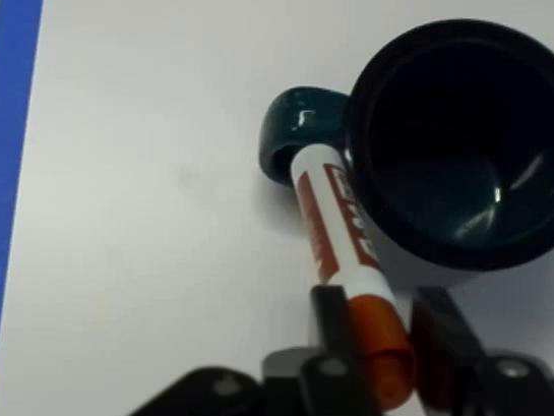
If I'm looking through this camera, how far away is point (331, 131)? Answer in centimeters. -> 30.6
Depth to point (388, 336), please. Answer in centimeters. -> 16.5
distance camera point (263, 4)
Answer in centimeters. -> 40.9
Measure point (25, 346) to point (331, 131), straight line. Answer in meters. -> 0.182
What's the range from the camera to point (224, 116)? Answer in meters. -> 0.392
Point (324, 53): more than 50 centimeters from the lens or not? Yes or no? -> no
